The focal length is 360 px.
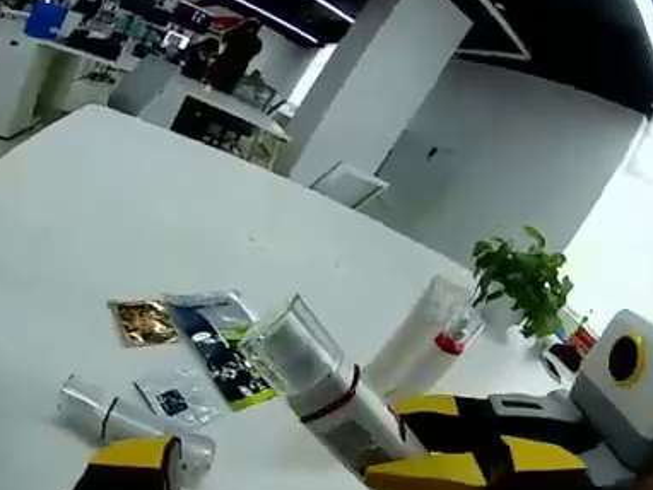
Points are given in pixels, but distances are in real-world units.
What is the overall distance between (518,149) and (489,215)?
67.9cm

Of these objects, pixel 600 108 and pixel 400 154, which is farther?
pixel 400 154

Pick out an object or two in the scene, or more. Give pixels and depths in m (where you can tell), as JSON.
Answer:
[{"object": "small clear sachet", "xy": [178, 402]}, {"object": "potted plant", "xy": [520, 282], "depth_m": 0.968}]

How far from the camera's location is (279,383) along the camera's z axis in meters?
0.132

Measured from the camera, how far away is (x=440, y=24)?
2702 millimetres

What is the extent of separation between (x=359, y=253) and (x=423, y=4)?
2784mm

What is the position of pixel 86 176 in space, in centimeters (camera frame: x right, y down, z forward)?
(-40.8, -12.6, 51.1)

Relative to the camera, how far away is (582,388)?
0.160 meters

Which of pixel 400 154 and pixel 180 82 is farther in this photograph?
pixel 400 154

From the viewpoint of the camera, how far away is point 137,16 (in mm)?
4069

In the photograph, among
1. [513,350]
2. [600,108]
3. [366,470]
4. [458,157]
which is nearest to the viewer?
[366,470]

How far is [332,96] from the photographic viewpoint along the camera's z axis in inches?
111.52

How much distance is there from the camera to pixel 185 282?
17.05 inches

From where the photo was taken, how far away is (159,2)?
4.085 m

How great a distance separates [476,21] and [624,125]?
6.010 feet

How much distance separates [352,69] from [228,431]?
2.942 m

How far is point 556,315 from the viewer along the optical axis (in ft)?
3.176

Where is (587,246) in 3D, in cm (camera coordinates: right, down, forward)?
(190.5, -3.6, 214.9)
